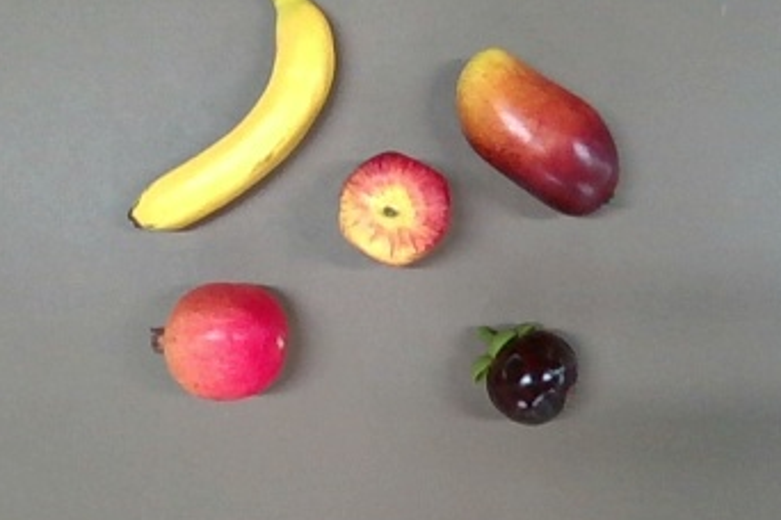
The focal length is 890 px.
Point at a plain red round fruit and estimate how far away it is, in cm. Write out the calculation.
Pixel: (220, 340)
Endpoints: (154, 342), (286, 342)
Apparent span = 286 - 154 = 132 px
Real span ≈ 8.7 cm
Distance from the camera = focal length * real span / apparent span = 890 * 8.7 / 132 = 58.7 cm
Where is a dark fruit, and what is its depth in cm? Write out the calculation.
Pixel: (530, 363)
Endpoints: (473, 374), (576, 374)
Apparent span = 576 - 473 = 103 px
Real span ≈ 6.6 cm
Distance from the camera = focal length * real span / apparent span = 890 * 6.6 / 103 = 57.0 cm
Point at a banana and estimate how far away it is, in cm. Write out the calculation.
Pixel: (190, 192)
Endpoints: (189, 224), (313, 3)
Apparent span = sqrt((313 - 189)^2 + (224 - 3)^2) = 253 px
Real span ≈ 16.3 cm
Distance from the camera = focal length * real span / apparent span = 890 * 16.3 / 253 = 57.3 cm
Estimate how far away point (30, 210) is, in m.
0.614
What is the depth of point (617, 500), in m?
0.603
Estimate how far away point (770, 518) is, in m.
0.597
